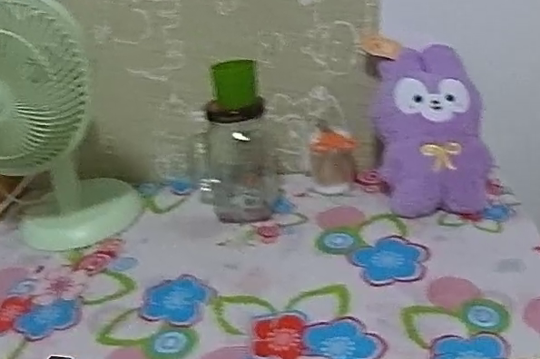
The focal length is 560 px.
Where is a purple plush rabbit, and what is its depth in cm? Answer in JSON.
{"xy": [434, 132], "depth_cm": 64.0}
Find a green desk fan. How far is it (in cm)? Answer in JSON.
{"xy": [14, 110], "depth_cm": 50.9}
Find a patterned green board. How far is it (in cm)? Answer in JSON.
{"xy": [228, 37], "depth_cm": 70.9}
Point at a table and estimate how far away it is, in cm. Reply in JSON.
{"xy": [237, 273], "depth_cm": 57.1}
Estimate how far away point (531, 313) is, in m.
0.484
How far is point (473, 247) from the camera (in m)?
0.589
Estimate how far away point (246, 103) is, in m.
0.616
